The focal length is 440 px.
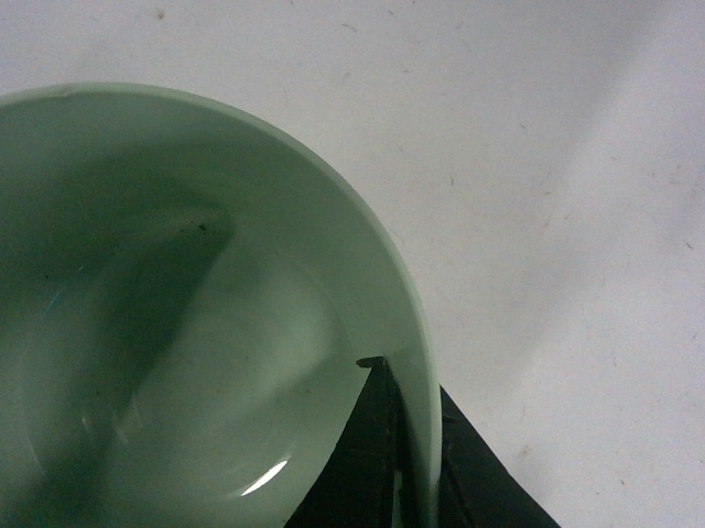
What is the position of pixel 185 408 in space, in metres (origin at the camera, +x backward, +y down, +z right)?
(-0.117, 0.036, -0.047)

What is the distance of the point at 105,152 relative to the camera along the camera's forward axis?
80 millimetres

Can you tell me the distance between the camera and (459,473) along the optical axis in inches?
2.65

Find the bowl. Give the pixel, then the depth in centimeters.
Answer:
(186, 330), 11.6 centimeters

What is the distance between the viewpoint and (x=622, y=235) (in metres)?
0.137

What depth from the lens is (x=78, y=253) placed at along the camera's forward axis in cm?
10.7

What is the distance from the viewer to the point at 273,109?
12.7 cm

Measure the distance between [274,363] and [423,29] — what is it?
0.343 ft

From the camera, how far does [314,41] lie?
0.127 meters

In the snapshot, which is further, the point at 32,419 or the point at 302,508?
the point at 32,419

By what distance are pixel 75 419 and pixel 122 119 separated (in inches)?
3.27

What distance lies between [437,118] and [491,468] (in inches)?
3.90

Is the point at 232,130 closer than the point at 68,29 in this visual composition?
Yes

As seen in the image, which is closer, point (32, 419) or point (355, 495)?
point (355, 495)

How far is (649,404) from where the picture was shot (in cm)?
13.3

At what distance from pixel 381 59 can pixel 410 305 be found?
0.085 metres

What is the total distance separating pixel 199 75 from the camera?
12.3 centimetres

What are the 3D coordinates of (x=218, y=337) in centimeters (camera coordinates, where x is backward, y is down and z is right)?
(-11.6, 1.7, -3.8)
